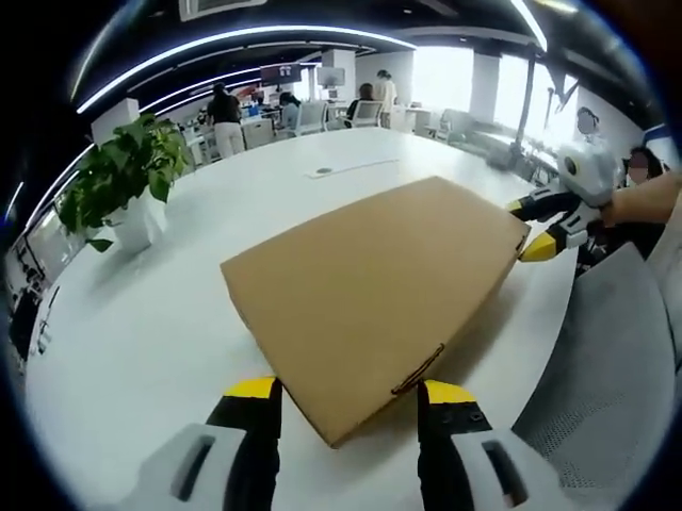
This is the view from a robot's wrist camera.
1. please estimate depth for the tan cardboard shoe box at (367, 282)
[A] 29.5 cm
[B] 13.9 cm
B
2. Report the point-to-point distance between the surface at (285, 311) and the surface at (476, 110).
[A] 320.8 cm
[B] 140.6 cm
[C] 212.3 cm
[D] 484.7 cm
D
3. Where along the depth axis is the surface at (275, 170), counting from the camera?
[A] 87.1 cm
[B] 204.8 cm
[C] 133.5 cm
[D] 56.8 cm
D
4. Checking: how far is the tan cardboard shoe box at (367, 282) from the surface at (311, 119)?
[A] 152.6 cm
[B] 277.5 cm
B
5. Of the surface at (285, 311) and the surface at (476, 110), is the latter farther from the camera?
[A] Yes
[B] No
A
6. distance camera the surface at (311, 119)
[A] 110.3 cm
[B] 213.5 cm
B
